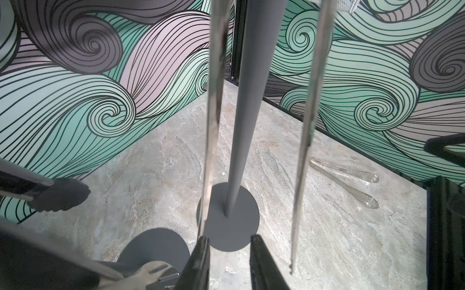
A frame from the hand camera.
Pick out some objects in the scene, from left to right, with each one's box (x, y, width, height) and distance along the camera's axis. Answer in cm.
1. gray round base: [117, 228, 73, 45], 32.6 cm
2. gray round base: [205, 182, 55, 70], 34.8 cm
3. gray metal pole stand: [205, 0, 82, 252], 36.7 cm

